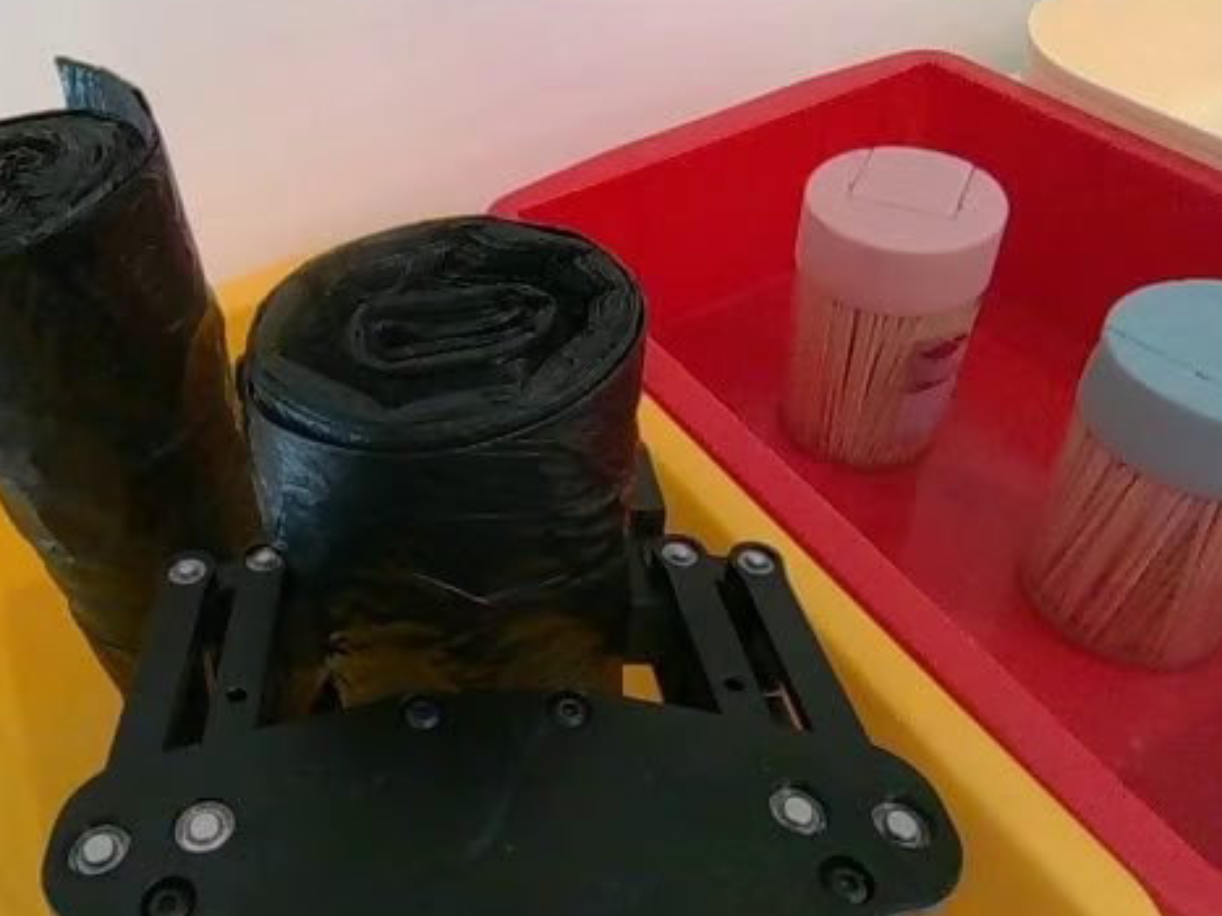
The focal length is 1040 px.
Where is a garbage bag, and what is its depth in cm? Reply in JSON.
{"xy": [443, 406], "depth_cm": 12.5}
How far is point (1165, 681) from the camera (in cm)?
24.3
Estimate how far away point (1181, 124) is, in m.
0.29
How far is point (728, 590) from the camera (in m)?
0.15
